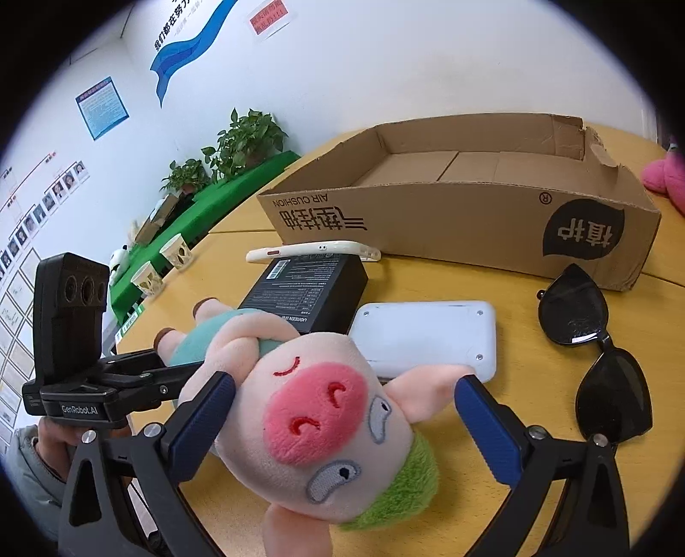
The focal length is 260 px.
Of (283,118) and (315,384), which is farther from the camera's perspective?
(283,118)

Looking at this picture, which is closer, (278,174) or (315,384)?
(315,384)

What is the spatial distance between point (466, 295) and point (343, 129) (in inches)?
44.17

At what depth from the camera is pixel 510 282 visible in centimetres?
19.5

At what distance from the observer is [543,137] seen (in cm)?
29.7

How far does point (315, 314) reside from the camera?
0.192m

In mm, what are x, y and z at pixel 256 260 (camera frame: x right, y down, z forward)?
(-100, -41, 286)

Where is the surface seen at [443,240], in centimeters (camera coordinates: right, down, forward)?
(8.8, -5.0, 21.8)

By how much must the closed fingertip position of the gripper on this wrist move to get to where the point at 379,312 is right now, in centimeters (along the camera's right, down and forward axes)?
(2.6, -2.5, 6.9)

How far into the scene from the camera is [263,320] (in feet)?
0.432

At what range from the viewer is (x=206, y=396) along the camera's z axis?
8.4 cm

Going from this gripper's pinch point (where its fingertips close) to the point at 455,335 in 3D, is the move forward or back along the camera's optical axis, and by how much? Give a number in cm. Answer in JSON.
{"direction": "forward", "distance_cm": 2.9}

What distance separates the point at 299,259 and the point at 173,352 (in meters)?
0.148

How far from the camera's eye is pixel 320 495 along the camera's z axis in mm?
81

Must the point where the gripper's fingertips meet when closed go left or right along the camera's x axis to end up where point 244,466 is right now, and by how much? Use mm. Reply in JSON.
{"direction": "left", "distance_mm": 41}

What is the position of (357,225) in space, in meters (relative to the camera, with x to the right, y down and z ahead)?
(0.014, -0.074, 0.266)

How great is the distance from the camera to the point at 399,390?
0.393 feet

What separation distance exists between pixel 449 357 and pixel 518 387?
0.055 m

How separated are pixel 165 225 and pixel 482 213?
1.615 metres

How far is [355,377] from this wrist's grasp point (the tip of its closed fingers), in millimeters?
30

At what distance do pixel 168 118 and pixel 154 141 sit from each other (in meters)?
0.255

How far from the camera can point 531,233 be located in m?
0.158

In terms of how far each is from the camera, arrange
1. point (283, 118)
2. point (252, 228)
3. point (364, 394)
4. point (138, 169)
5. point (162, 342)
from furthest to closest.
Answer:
point (138, 169)
point (283, 118)
point (252, 228)
point (162, 342)
point (364, 394)

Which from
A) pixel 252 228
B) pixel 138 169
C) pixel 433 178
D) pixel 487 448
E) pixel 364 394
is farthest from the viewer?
pixel 138 169

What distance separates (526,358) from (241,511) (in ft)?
0.762

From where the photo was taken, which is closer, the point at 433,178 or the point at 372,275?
the point at 372,275

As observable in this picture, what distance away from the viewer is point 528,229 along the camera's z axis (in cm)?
15.7
